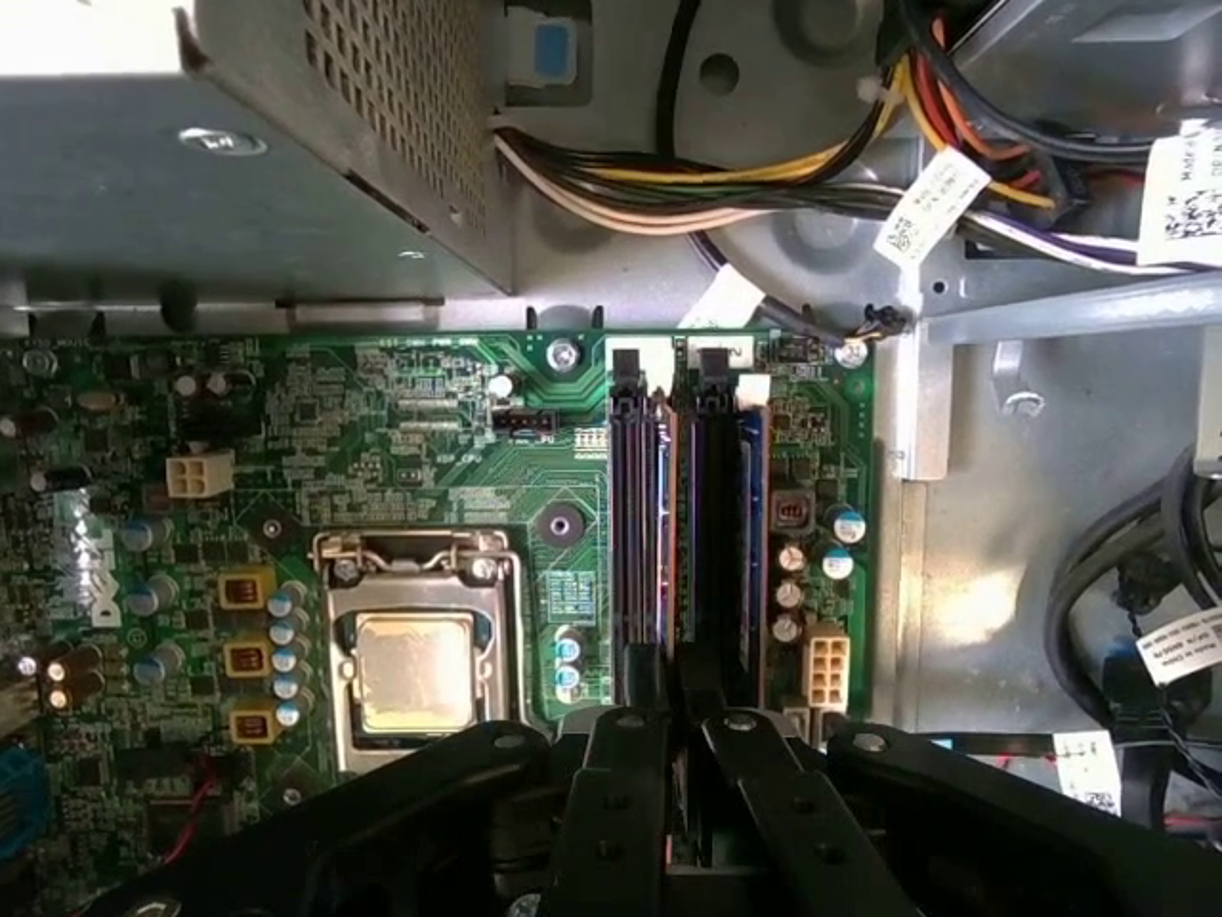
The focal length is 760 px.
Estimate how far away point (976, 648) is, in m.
0.216
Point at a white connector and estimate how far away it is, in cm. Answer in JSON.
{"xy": [201, 476], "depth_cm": 18.3}
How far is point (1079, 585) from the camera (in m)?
0.203
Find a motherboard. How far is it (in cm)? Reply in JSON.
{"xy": [294, 558], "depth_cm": 19.6}
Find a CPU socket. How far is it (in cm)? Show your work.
Position in the image: (422, 602)
Opposite edges: (329, 655), (515, 633)
Size in pixels = sqrt((515 - 329)^2 + (655 - 633)^2) = 187 px
Actual size: about 4.8 cm
Distance = focal length * actual size / size in pixels = 760 * 4.8 / 187 = 19.5 cm
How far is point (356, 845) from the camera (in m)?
0.085
